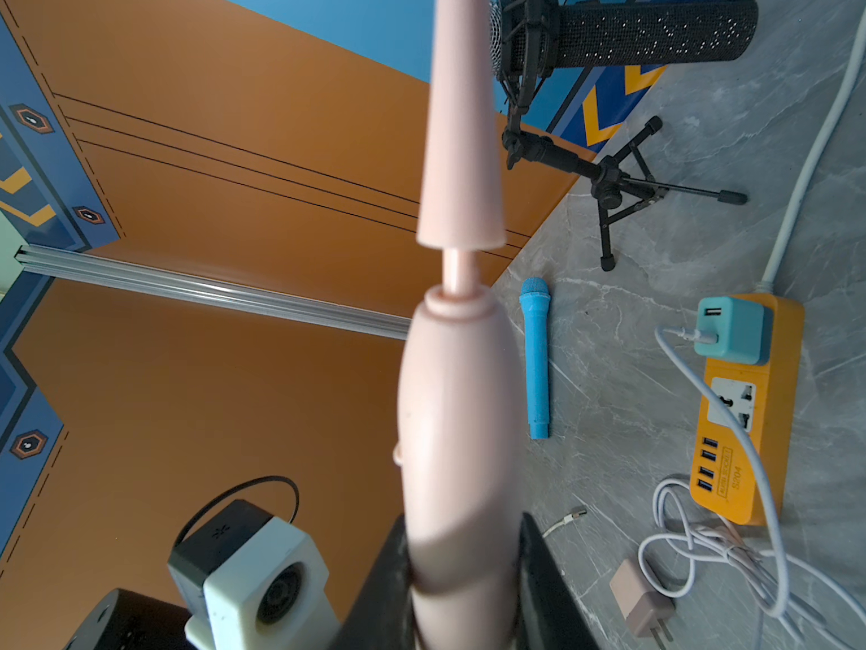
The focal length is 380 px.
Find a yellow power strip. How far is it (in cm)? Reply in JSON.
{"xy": [756, 389], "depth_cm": 27.6}
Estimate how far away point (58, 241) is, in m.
0.77
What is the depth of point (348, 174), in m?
0.63
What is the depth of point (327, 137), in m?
0.58
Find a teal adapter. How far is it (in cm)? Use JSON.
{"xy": [730, 316], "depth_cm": 25.7}
